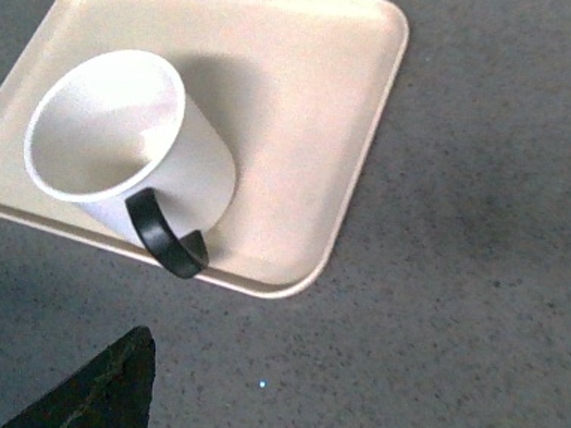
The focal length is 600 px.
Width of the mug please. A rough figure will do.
119 millimeters
